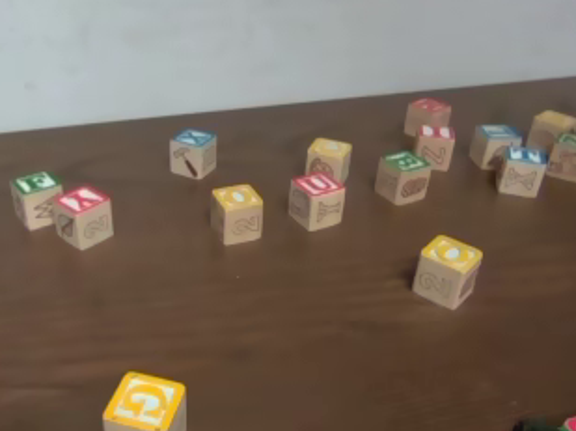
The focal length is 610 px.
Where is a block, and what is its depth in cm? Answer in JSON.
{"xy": [148, 407], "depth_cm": 27.3}
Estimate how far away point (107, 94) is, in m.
0.61
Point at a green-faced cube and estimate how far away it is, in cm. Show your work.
Pixel: (36, 189)
Edges: (33, 173), (43, 226)
Size in the image = sqrt((43 - 33)**2 + (226 - 173)**2) = 54 px
Real size ~ 4.0 cm
Distance from the camera = focal length * real size / size in the image = 610 * 4.0 / 54 = 45.2 cm
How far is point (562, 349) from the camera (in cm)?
34.8
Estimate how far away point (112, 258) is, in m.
0.42
